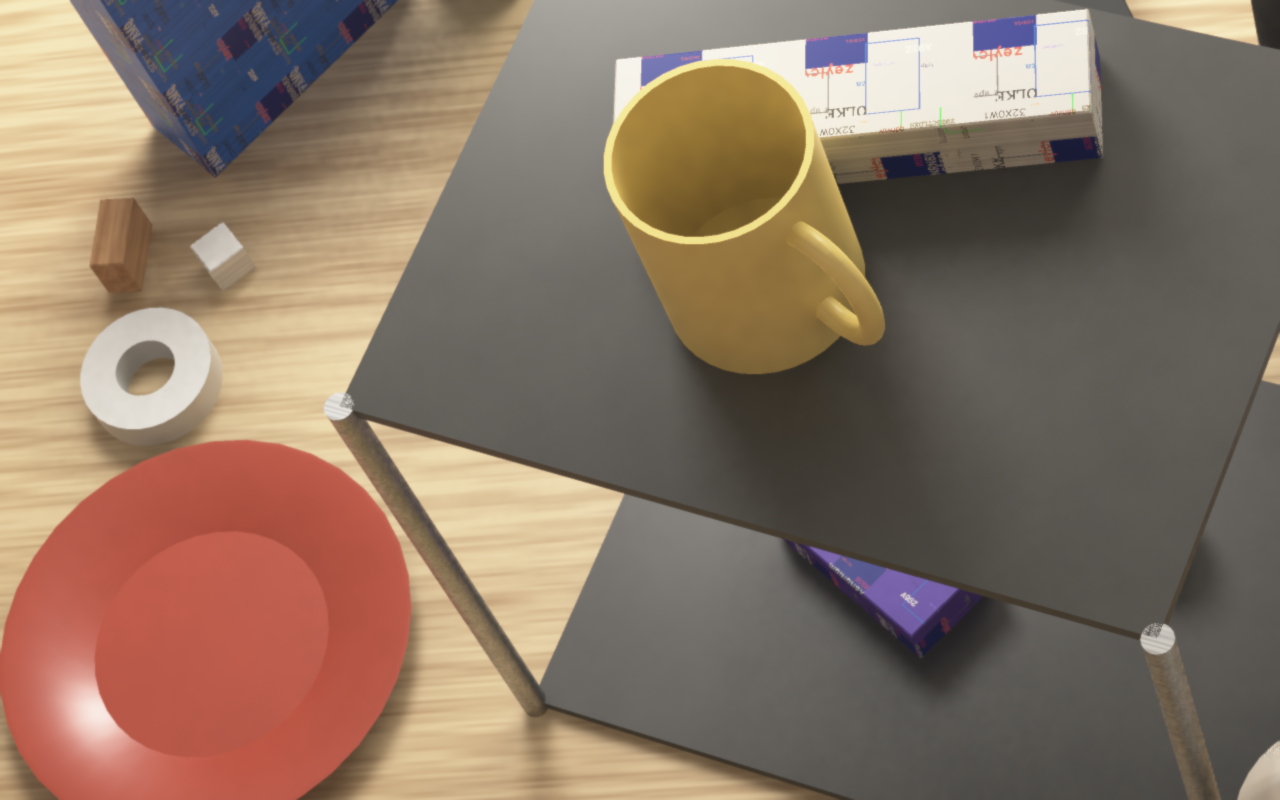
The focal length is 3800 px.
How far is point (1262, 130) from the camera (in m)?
1.50
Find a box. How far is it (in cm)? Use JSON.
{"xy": [932, 93], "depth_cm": 150.6}
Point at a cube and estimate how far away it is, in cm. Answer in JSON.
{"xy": [223, 256], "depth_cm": 195.1}
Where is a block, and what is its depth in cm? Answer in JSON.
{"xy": [121, 245], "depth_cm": 195.9}
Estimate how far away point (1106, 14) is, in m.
1.55
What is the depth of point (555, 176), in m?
1.57
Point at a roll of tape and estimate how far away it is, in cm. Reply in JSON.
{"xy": [162, 405], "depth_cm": 192.0}
